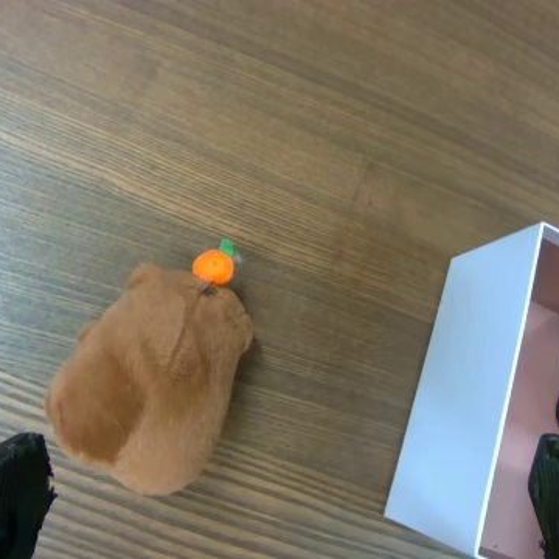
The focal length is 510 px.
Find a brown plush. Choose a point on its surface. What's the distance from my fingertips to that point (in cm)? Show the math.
Where the fingertips would meet: at (288, 459), depth ≈ 9.5 cm
Brown plush: at (138, 398), depth ≈ 21.8 cm
Ahead = object depth - fingertip depth = 21.8 - 9.5 = 12.3 cm
Right of the fingertips ≈ -6.6 cm
Down from the fingertips ≈ 1.7 cm
Distance = √(ahead² + right² + down²) = √(12.3² + (-6.6)² + 1.7²) = 14.1 cm
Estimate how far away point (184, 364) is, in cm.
22.9
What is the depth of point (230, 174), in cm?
34.1
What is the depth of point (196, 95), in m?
0.35
